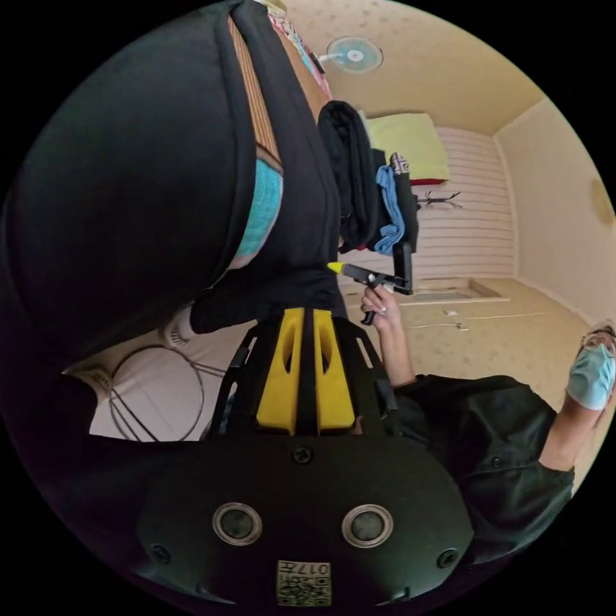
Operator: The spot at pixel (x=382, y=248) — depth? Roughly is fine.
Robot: 59 cm
